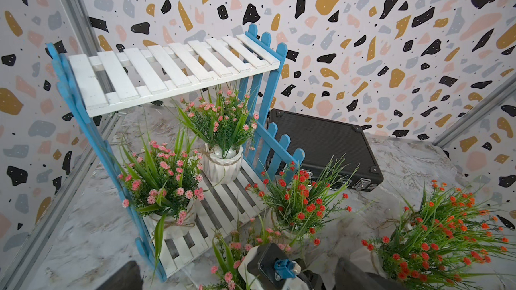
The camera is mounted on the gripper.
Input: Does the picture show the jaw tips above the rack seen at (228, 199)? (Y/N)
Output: N
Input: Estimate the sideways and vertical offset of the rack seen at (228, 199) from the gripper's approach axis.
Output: left 21 millimeters; down 188 millimeters
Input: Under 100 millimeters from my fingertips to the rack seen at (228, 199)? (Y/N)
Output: N
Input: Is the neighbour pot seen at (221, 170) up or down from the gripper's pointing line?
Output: down
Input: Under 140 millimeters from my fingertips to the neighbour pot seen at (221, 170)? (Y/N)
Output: N
